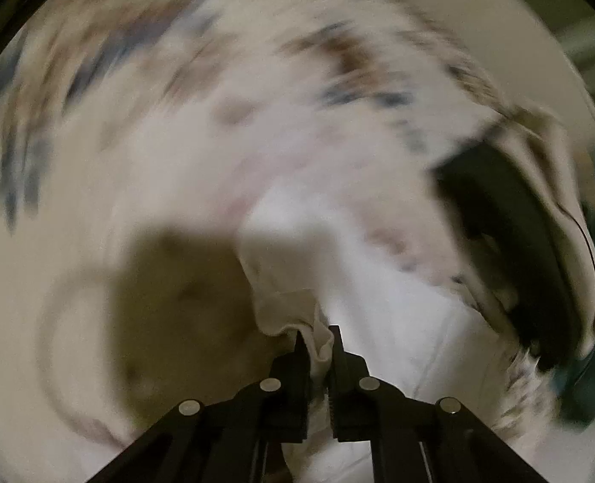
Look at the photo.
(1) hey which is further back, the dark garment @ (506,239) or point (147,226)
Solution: dark garment @ (506,239)
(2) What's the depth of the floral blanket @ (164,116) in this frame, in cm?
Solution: 14.4
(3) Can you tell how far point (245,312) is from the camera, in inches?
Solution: 5.7
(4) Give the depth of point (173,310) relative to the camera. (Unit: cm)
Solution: 13.2
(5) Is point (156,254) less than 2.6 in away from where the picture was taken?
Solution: No.
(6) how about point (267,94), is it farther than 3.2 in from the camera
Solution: Yes.
